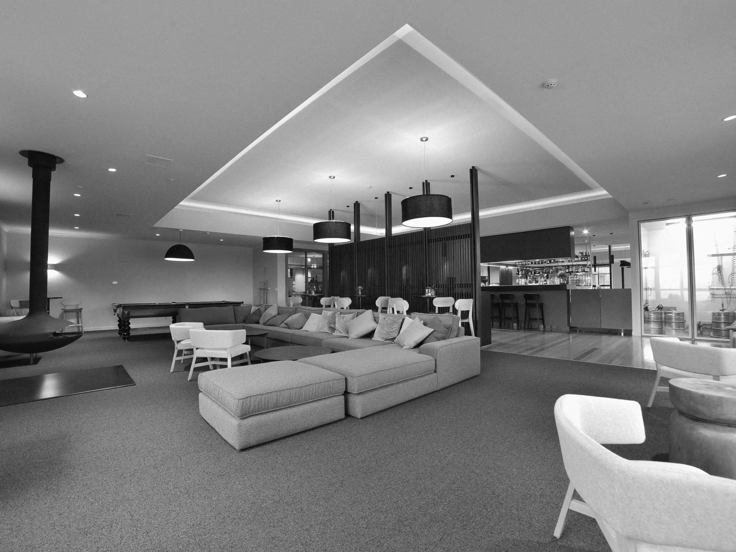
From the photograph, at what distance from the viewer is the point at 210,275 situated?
13294 mm

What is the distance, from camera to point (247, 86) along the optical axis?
3067 millimetres

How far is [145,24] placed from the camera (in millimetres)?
2371

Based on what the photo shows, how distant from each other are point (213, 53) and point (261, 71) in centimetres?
35

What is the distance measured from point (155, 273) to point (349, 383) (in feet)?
37.7

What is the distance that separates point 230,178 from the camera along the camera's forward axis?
7.49m

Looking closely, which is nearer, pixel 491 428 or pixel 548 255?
pixel 491 428

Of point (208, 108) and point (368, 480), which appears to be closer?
point (368, 480)

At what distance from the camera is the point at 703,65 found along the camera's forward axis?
9.30 ft

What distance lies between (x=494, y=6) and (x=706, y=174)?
557 cm

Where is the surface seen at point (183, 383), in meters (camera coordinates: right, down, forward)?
(-2.32, 1.35, 4.57)

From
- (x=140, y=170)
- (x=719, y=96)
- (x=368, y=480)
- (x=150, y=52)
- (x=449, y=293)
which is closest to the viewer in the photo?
(x=368, y=480)

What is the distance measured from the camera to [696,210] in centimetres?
764

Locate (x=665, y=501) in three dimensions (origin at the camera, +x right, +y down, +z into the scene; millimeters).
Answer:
(755, 573, 908)

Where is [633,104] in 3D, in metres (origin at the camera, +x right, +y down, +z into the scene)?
(2.53, -1.63, 3.40)

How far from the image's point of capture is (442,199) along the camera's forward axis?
5361 millimetres

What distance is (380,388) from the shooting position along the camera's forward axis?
3.44 m

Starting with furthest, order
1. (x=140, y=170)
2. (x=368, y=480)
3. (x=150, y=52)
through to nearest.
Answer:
(x=140, y=170), (x=150, y=52), (x=368, y=480)

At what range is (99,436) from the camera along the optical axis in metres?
2.95

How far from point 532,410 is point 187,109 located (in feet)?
14.3

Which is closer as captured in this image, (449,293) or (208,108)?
(208,108)

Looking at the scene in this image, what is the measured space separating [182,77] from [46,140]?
2.51 meters

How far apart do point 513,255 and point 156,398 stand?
30.2ft
